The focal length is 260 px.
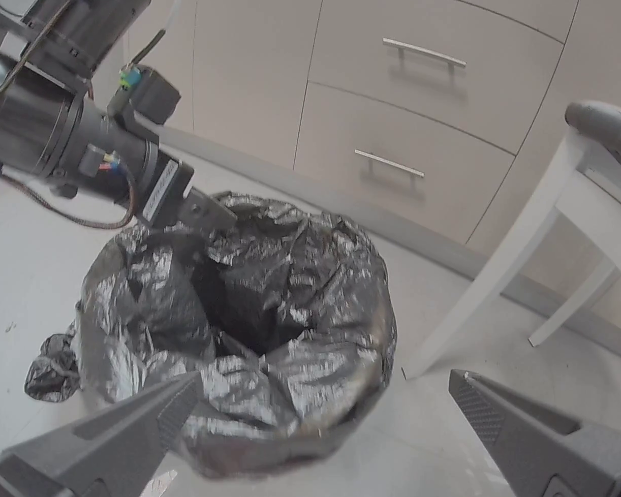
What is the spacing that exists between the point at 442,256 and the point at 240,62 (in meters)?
0.706

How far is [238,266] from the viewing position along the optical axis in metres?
0.259

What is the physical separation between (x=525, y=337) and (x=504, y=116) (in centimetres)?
49.9

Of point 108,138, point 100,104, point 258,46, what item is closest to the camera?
point 108,138

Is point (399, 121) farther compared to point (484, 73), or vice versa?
point (399, 121)

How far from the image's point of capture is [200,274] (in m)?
0.253

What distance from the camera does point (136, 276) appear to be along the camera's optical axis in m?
0.177

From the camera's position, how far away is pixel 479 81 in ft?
1.175

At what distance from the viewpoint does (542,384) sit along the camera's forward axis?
404 mm

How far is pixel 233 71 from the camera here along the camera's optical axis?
57.3cm

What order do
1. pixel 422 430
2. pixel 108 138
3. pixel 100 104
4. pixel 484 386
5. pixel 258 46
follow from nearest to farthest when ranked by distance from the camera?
pixel 484 386 < pixel 108 138 < pixel 422 430 < pixel 258 46 < pixel 100 104

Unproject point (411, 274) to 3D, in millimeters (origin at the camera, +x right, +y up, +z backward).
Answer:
(242, -62, -604)

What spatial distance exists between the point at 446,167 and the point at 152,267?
516mm

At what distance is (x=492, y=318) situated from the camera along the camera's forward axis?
20.88 inches

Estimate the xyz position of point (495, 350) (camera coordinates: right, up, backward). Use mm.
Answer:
(392, -220, -463)

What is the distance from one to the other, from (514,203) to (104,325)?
2.055ft

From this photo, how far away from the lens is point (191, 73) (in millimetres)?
628

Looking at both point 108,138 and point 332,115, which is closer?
point 108,138

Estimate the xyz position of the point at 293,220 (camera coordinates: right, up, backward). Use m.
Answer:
(-0.017, 0.029, -0.266)

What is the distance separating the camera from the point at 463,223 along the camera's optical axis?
513mm

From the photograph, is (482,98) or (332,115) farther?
(332,115)

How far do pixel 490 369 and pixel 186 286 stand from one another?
1.807 feet

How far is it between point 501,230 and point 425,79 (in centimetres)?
34.3
